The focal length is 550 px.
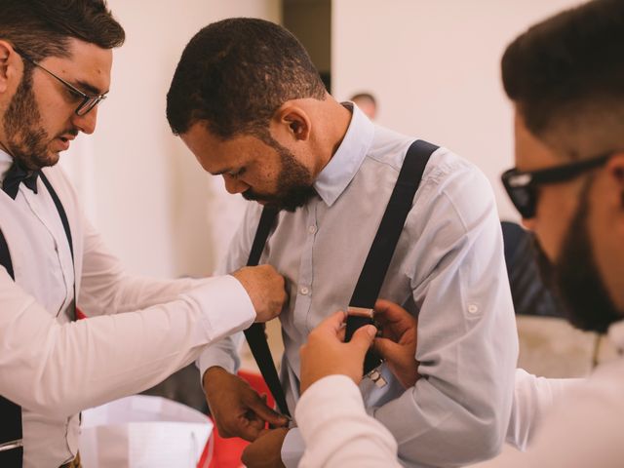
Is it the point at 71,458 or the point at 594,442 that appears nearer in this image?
the point at 594,442

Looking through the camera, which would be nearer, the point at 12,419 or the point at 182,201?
the point at 12,419

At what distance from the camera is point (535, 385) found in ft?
4.09

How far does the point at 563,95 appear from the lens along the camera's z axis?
686 mm

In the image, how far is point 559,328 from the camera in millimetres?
4039

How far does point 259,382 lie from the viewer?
2.20m

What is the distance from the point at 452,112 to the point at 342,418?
4.08m

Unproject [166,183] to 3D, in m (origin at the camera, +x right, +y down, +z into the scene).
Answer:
(-1.05, -0.36, 3.97)

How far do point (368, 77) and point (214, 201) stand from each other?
167 cm

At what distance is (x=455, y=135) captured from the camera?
4.55 meters

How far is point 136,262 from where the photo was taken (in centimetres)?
349

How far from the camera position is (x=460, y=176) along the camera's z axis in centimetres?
104

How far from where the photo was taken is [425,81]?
452 centimetres

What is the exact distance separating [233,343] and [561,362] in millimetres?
2996

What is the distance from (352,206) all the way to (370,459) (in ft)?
1.77

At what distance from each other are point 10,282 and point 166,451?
2.49ft

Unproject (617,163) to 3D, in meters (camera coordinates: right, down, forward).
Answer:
(0.35, -0.08, 0.63)

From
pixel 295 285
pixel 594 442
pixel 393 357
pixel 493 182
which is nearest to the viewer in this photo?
pixel 594 442

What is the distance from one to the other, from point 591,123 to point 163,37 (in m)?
3.59

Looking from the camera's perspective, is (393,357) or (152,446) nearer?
(393,357)

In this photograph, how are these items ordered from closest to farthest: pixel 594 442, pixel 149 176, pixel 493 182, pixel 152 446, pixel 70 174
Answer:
pixel 594 442 → pixel 152 446 → pixel 70 174 → pixel 149 176 → pixel 493 182

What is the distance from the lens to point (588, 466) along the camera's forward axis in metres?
0.61

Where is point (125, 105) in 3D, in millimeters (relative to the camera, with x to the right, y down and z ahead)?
(-1104, -758, 3258)
